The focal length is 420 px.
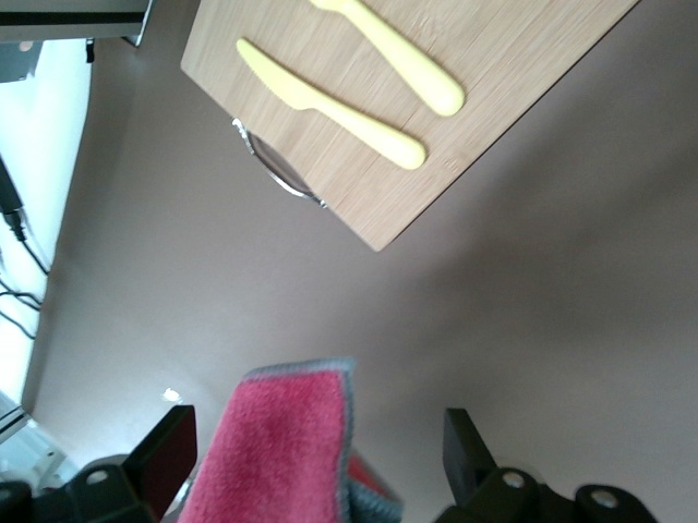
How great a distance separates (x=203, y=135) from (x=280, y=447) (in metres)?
0.32

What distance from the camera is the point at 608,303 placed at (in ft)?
1.03

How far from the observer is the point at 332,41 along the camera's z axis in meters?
0.30

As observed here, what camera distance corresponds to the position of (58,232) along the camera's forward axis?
1.874 ft

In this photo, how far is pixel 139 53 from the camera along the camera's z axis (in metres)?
0.38

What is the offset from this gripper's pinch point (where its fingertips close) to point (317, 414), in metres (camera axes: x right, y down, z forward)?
(-0.003, 0.004, 0.013)

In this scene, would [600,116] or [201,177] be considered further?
[201,177]

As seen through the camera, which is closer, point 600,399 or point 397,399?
point 600,399

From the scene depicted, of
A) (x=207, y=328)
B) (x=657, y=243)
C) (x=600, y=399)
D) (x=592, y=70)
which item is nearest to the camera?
(x=592, y=70)

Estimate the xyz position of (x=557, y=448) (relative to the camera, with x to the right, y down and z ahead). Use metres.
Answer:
(0.193, 0.174, 0.393)

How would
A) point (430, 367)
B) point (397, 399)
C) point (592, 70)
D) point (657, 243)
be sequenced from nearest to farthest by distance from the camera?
point (592, 70) < point (657, 243) < point (430, 367) < point (397, 399)

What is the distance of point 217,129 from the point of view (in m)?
0.38

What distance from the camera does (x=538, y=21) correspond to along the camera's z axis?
24.5cm

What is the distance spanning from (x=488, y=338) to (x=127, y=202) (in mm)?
418

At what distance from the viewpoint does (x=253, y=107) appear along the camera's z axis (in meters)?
0.35

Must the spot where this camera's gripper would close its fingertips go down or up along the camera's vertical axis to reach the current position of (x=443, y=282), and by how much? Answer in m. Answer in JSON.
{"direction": "up", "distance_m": 0.043}

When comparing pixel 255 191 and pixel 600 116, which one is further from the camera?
pixel 255 191

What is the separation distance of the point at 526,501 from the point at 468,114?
0.812ft

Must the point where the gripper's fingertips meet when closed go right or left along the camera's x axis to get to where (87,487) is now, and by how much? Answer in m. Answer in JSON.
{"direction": "left", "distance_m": 0.052}

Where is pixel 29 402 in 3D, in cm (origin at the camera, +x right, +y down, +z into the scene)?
(-71.4, 31.0, 92.7)

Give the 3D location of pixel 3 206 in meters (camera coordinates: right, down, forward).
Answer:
(-0.478, -0.078, 0.574)

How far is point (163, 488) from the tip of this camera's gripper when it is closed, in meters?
0.06

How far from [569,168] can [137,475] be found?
293 mm

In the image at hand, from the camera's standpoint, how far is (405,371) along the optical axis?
42.8cm

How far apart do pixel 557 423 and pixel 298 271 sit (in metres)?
0.28

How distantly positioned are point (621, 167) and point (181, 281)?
17.92 inches

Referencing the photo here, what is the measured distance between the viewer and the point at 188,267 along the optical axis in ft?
1.61
